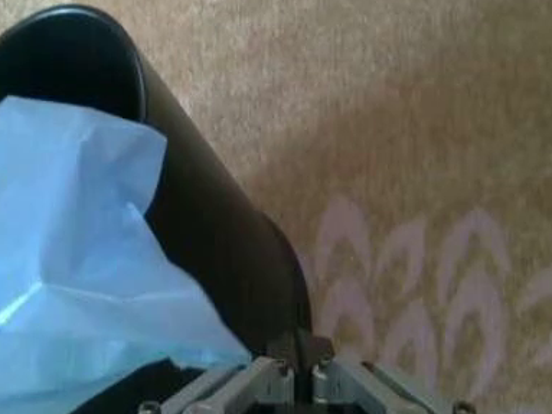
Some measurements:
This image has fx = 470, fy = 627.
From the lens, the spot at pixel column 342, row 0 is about 56.0 cm away.
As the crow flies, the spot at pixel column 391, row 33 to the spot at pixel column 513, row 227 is 20.6 cm.
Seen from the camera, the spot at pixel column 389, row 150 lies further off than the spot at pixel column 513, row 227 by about 6.5 cm.
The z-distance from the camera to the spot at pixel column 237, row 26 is 61.5 cm.
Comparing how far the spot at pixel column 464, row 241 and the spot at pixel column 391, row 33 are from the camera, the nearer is the spot at pixel column 464, row 241.
